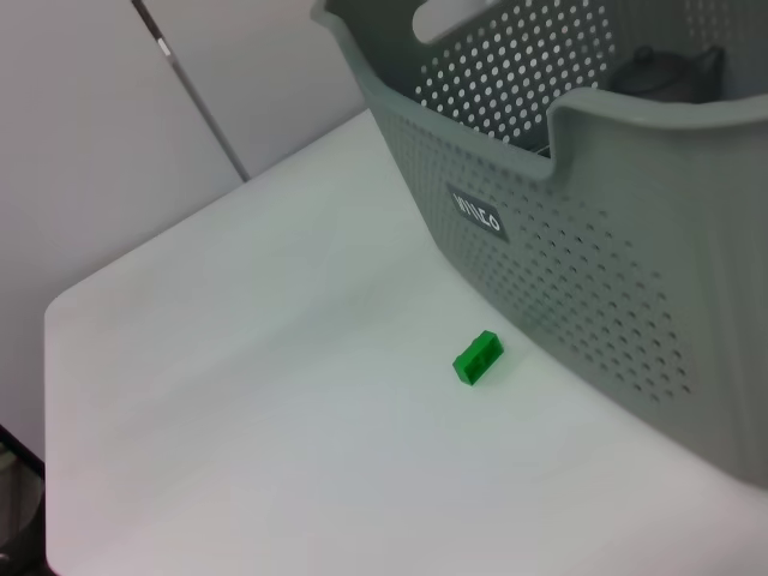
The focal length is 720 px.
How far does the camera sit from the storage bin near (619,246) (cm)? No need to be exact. 27 centimeters from the camera.
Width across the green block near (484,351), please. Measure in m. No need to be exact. Roughly 0.02 meters.
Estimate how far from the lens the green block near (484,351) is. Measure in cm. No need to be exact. The green block near (484,351) sits about 43 centimeters away.
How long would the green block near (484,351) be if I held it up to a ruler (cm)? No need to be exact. It comes to about 3 centimeters.
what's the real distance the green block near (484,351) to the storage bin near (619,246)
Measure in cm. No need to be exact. It comes to 17 centimeters.
